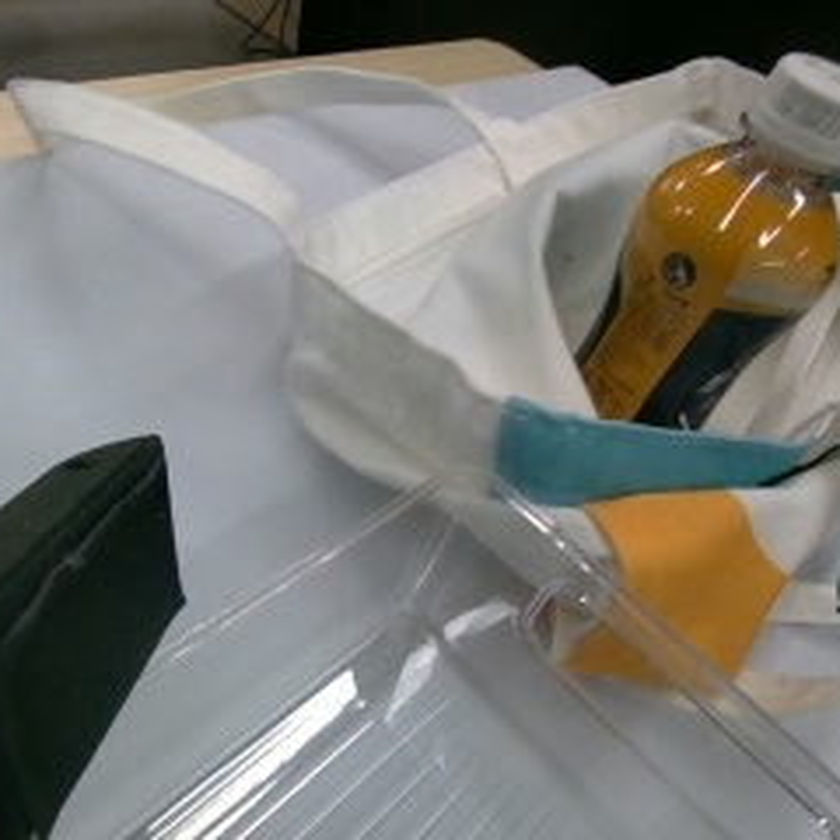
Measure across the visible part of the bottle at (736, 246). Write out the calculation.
Actual size ≈ 5.5 cm
Edges: (638, 207), (826, 283)
Size in pixels = √((826 - 638)² + (283 - 207)²) = 203 px
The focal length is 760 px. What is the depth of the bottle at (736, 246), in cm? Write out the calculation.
Distance from the camera = focal length · actual size / size in pixels = 760 · 5.5 / 203 = 20.6 cm
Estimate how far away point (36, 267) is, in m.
0.309
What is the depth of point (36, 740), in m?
0.065
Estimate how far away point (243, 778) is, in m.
0.200
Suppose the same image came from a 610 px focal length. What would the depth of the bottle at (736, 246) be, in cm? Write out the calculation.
Distance from the camera = focal length · actual size / size in pixels = 610 · 5.5 / 203 = 16.5 cm
